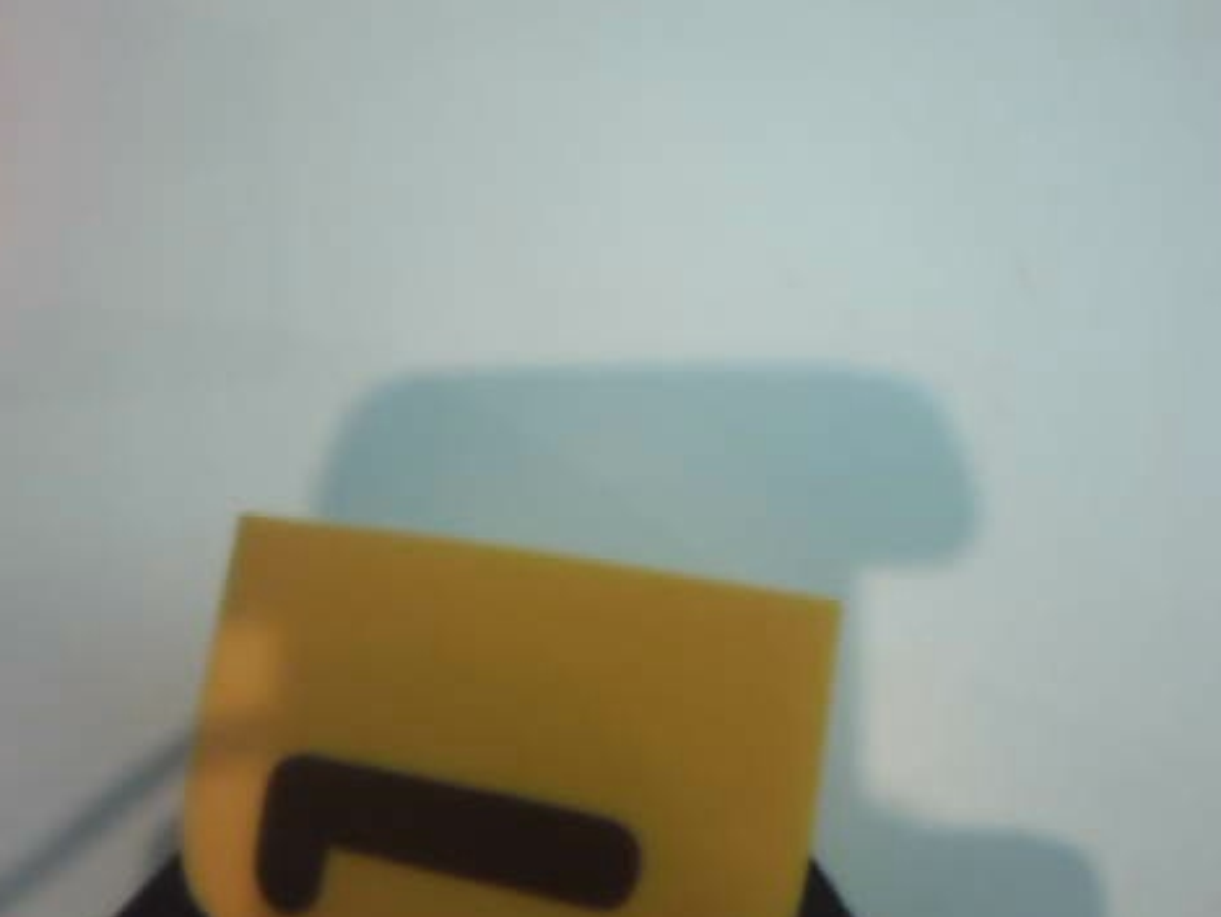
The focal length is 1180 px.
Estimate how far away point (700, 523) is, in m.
0.153
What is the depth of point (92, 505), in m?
0.161
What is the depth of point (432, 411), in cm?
16.0
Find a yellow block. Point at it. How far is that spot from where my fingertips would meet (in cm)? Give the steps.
Where the fingertips would meet: pixel (504, 869), depth ~ 9.6 cm
Yellow block: pixel (500, 801), depth ~ 9.2 cm
Forward = object depth - fingertip depth = 9.2 - 9.6 = -0.4 cm
Right of the fingertips ~ 0.0 cm
Down from the fingertips ~ -0.7 cm
Total distance = sqrt(forward**2 + right**2 + down**2) = sqrt((-0.4)**2 + 0.0**2 + (-0.7)**2) = 0.8 cm
